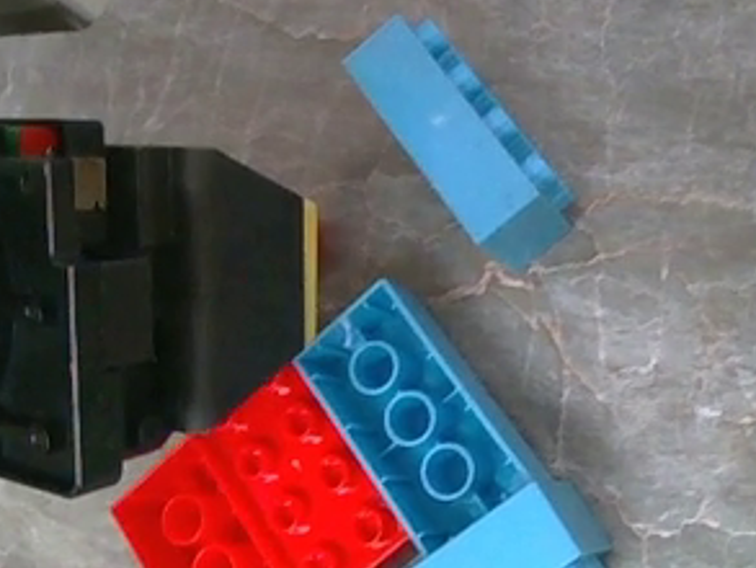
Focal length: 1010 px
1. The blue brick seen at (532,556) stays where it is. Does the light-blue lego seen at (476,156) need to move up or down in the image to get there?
Down
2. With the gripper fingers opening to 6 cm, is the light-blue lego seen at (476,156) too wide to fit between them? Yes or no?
No
